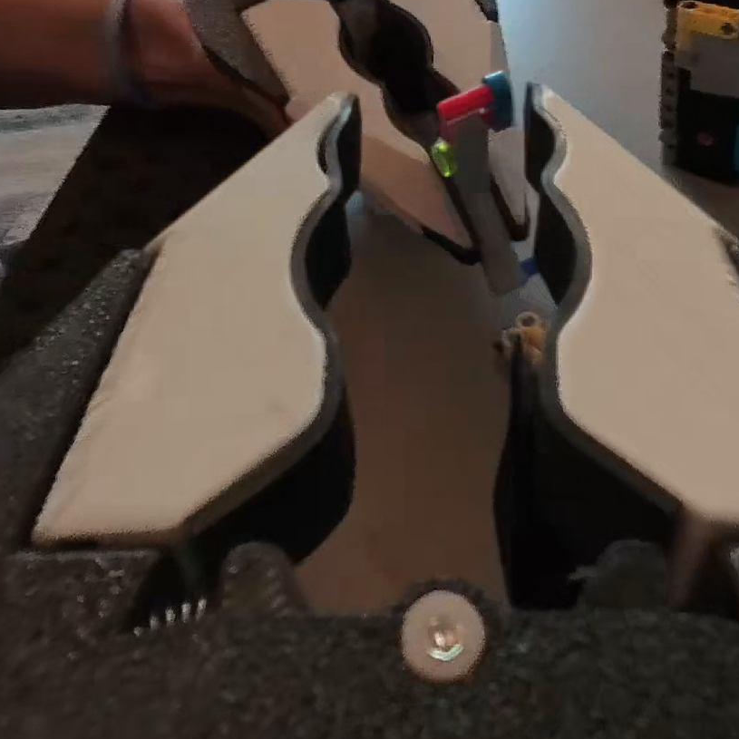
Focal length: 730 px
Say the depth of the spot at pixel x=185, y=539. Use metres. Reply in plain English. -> I'd say 0.071 m.
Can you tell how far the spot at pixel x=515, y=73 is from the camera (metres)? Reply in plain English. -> 0.349 m, roughly.
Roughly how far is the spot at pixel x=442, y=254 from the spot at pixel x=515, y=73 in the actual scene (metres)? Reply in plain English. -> That's roughly 0.130 m.
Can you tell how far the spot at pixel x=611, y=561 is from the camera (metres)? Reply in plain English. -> Approximately 0.064 m.
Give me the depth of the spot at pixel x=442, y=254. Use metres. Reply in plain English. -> 0.290 m.
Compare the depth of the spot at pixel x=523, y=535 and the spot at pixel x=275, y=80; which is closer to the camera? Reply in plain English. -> The spot at pixel x=275, y=80 is closer to the camera.
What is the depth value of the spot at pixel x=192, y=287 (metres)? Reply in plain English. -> The spot at pixel x=192, y=287 sits about 0.090 m away.
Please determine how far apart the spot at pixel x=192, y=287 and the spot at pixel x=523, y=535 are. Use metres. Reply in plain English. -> Straight line: 0.156 m.
